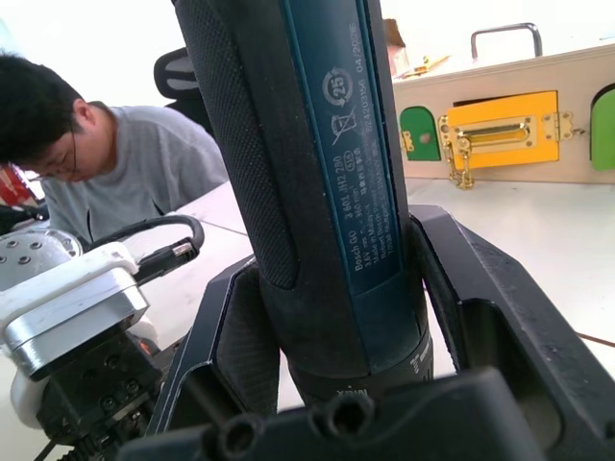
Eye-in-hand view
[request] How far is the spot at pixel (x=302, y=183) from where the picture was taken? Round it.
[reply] 6 centimeters from the camera.
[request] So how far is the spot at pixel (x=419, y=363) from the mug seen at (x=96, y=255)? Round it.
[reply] I can't see the mug here.
